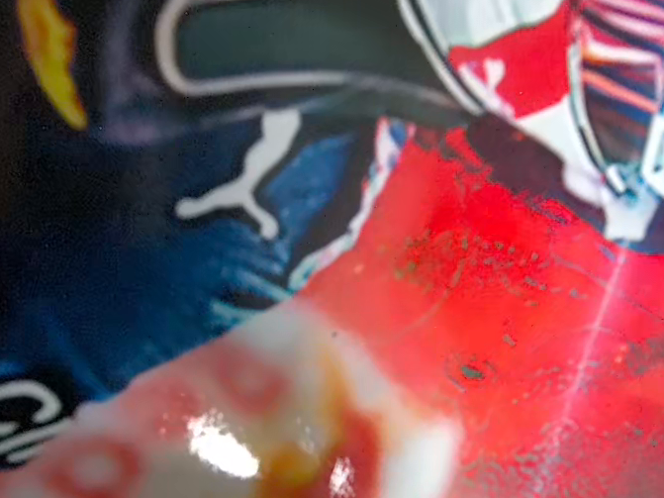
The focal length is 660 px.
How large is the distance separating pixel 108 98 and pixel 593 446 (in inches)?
4.39

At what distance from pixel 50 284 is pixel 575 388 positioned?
0.312 feet

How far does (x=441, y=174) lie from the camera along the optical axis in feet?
0.31

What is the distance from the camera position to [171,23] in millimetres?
71

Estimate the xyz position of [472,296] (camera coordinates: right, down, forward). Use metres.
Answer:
(0.021, 0.007, 0.104)

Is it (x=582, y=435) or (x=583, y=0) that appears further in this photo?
(x=582, y=435)

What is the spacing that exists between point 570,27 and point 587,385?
0.06 m

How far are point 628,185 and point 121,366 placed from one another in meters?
0.09

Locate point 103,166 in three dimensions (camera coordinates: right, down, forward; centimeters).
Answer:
(-2.4, -0.8, 7.0)

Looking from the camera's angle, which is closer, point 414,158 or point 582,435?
point 414,158

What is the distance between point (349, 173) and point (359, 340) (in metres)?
0.02

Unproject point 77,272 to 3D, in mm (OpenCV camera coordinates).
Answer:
(-28, 3, 71)

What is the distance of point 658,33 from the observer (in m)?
0.11

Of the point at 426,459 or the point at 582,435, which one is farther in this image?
the point at 582,435

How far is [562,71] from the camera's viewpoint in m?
0.10

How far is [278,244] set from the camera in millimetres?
83

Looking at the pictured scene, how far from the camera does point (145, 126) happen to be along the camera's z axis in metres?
0.07

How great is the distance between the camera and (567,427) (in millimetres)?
126

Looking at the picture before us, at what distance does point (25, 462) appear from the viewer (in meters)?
0.07

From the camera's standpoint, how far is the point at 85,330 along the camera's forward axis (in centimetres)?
7.3
